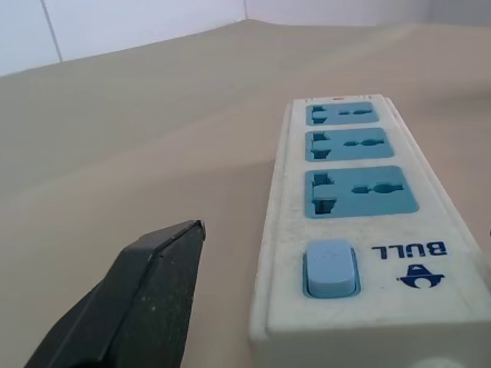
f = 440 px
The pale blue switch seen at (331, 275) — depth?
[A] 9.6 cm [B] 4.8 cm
[A] 9.6 cm
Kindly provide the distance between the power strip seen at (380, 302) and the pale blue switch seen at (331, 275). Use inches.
0.5 in
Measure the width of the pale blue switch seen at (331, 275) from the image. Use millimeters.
11 mm
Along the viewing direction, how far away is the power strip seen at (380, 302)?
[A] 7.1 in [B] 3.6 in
[B] 3.6 in
